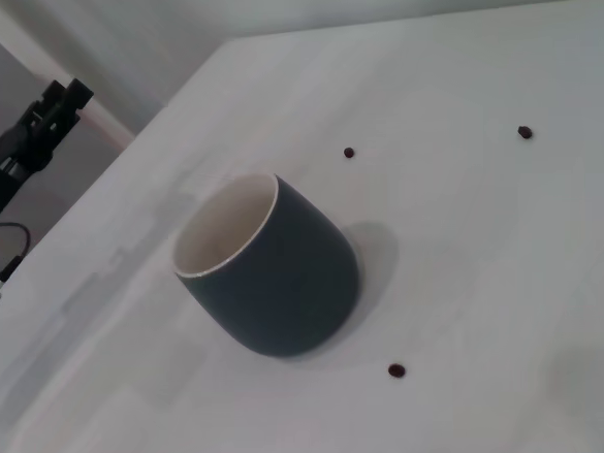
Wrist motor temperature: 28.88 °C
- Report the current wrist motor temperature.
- The wrist motor temperature is 28.88 °C.
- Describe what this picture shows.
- A dark blue-grey cup with a pale interior sits tilted in view on a white surface, with three small dark brown bean-like objects scattered around it.
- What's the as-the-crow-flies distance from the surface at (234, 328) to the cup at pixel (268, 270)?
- 5.2 centimeters
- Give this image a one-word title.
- Cup
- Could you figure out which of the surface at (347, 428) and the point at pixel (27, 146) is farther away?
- the point at pixel (27, 146)
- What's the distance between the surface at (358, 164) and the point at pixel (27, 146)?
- 27.2 centimeters
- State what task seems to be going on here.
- The robot may be picking up the small dark bean-like pieces and putting them in the cup.
